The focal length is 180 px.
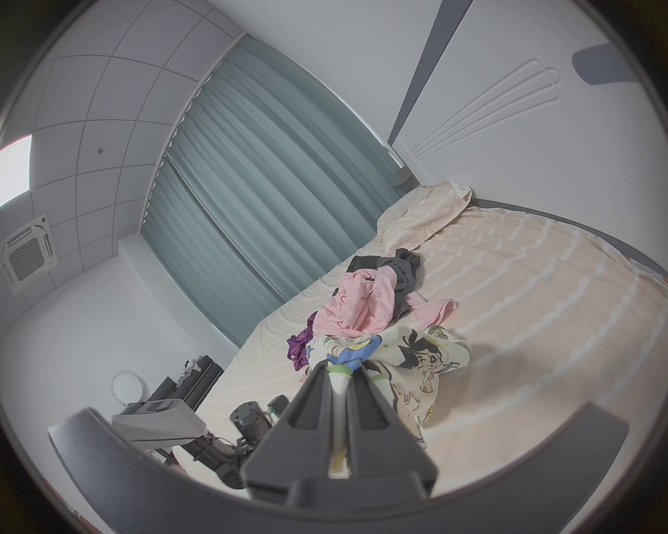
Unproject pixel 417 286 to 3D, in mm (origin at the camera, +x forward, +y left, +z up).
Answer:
(488, -242, -54)

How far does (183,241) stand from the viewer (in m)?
1.999

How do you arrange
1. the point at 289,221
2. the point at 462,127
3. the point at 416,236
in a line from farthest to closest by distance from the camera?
the point at 289,221
the point at 416,236
the point at 462,127

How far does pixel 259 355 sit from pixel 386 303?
34.87 inches

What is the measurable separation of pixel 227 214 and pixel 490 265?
2125mm

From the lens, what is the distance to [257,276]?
1.971 meters

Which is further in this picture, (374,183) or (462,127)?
(374,183)

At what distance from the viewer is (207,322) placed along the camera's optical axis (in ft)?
8.172

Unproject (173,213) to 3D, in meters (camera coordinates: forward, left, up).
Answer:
(1.872, 2.160, 0.724)

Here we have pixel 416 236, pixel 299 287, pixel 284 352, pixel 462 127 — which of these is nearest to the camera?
pixel 462 127

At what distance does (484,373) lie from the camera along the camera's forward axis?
18.9 cm

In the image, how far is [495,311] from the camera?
24.8 cm

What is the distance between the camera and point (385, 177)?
4.674ft

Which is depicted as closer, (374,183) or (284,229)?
(374,183)

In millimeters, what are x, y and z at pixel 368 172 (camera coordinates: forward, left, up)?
(1420, -302, 814)

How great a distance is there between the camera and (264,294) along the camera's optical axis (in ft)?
6.701

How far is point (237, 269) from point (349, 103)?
6.607ft

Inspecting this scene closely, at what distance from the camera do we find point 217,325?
2.531 metres

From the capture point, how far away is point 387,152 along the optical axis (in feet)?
4.236

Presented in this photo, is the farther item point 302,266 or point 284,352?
point 302,266

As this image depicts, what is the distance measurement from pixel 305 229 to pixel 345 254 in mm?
439

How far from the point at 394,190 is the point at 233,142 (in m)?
1.618

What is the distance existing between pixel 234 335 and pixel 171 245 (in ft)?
5.519
